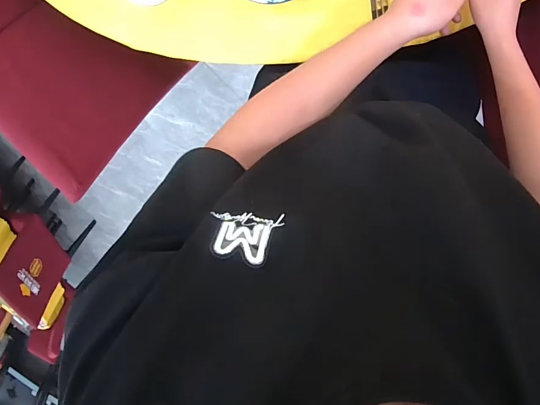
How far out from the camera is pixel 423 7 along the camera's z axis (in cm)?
35.2

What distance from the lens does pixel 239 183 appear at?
29.6 centimetres

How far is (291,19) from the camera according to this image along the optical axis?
533mm

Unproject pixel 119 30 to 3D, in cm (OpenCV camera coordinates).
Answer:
(-30.0, -30.2, 61.2)

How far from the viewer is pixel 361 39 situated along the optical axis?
1.175 feet

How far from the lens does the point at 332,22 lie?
0.519m

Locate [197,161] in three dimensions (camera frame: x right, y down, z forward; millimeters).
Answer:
(-69, -37, 351)

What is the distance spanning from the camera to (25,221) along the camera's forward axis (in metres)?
1.868

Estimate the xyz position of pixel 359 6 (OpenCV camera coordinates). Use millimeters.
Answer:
(128, -292, 494)

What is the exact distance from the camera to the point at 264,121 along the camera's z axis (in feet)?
1.151

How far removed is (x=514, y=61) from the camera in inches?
13.80

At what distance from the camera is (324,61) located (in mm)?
359
